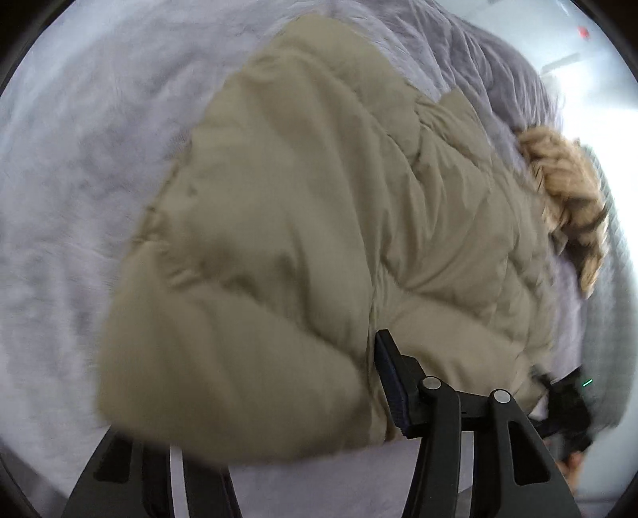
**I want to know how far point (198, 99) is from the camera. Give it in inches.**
Point (198, 99) sits about 5.2 inches away.

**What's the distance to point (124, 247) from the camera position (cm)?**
Approximately 10.7 centimeters.

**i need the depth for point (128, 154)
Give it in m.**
That's 0.110 meters.

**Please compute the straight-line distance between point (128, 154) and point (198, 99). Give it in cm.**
It comes to 6.4 centimeters.

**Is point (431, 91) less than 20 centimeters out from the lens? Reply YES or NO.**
NO

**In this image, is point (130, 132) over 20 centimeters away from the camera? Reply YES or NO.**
NO

